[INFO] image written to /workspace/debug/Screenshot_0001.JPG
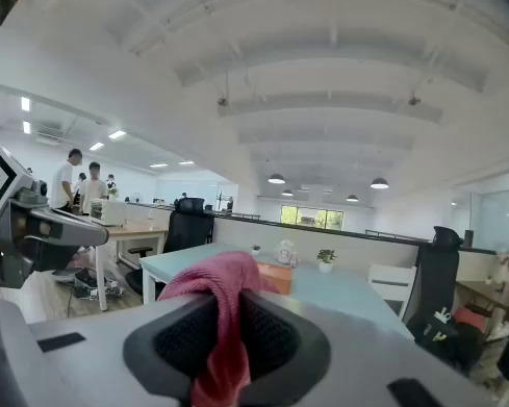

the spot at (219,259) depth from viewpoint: 0.11 m
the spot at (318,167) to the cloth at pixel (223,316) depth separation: 5.49 m
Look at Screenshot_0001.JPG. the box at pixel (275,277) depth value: 0.61 m
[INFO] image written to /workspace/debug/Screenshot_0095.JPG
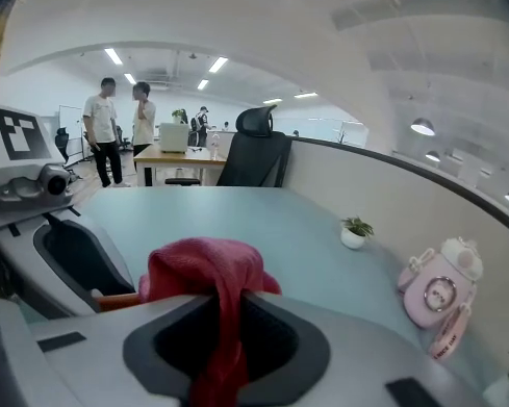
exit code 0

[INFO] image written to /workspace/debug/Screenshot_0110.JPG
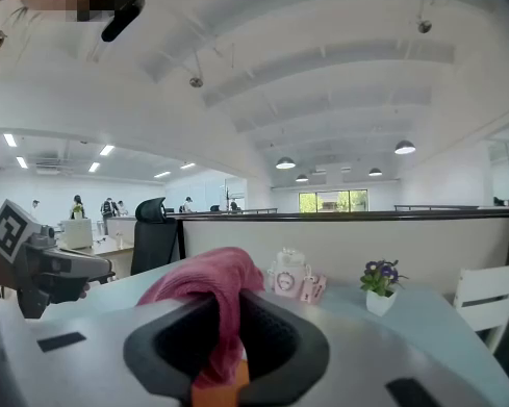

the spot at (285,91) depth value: 3.20 m
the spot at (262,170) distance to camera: 6.16 m
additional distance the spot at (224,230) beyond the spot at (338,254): 0.23 m
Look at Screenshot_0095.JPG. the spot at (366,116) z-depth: 3.61 m
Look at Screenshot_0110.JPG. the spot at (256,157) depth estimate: 5.83 m
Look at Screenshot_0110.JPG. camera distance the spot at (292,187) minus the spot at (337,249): 5.40 m
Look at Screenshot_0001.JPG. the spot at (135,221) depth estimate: 1.75 m
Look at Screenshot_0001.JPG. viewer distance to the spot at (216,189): 5.92 m
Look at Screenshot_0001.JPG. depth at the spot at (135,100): 2.00 m
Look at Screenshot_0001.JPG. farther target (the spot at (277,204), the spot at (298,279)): the spot at (277,204)
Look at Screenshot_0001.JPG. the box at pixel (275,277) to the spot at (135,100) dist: 3.32 m
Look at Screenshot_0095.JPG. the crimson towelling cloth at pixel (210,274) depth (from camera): 0.09 m
